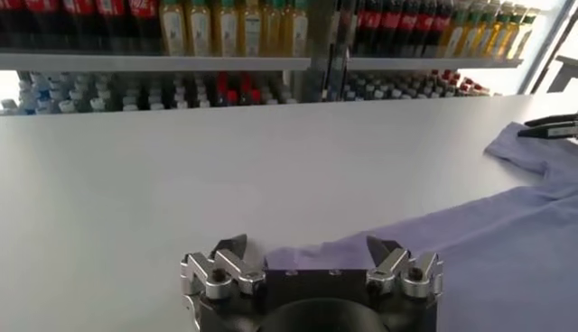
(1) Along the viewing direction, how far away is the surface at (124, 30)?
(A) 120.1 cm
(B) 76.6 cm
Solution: (B) 76.6 cm
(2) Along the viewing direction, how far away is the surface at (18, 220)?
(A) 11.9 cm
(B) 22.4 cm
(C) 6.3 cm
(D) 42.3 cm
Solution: (B) 22.4 cm
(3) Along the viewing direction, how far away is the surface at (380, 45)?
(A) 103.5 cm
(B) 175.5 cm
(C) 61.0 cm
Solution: (A) 103.5 cm
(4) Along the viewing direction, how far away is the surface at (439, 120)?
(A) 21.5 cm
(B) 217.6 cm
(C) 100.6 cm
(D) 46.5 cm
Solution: (D) 46.5 cm
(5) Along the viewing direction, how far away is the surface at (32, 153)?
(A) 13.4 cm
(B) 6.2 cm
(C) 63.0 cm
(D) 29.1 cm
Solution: (D) 29.1 cm
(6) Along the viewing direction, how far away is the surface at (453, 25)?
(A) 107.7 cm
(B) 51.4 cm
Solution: (A) 107.7 cm
